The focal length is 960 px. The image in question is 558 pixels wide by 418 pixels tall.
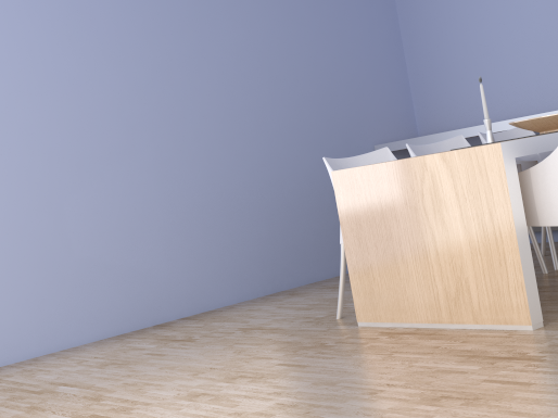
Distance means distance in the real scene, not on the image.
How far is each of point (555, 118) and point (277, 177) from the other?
7.64ft

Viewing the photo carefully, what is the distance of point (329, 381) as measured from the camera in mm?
3374

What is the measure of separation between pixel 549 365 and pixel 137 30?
3607 mm

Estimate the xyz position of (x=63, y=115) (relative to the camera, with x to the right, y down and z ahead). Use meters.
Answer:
(-1.21, -0.53, 5.47)

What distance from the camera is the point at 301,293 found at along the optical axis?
5.98m

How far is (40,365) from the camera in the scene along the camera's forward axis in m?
4.96

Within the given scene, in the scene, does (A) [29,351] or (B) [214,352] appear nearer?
(B) [214,352]

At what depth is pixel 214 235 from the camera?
19.7 feet

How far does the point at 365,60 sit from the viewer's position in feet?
22.6

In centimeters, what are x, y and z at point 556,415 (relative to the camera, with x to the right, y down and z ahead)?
(72, 53, 249)

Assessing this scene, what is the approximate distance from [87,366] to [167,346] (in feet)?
1.32

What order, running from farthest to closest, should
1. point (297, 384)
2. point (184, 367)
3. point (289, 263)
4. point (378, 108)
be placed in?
point (378, 108) > point (289, 263) > point (184, 367) > point (297, 384)

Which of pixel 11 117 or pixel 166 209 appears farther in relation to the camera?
pixel 166 209

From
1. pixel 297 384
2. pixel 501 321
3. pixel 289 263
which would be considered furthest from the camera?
pixel 289 263

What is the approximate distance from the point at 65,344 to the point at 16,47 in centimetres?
166

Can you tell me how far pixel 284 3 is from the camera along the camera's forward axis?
21.3ft

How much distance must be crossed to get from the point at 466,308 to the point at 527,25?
2975 millimetres

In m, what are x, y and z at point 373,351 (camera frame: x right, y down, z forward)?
(0.37, 0.55, 3.77)

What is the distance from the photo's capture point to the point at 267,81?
6346 millimetres

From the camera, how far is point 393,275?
4.16 m

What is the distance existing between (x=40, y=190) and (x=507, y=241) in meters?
2.79

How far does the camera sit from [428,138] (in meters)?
6.44

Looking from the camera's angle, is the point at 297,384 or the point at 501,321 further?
the point at 501,321
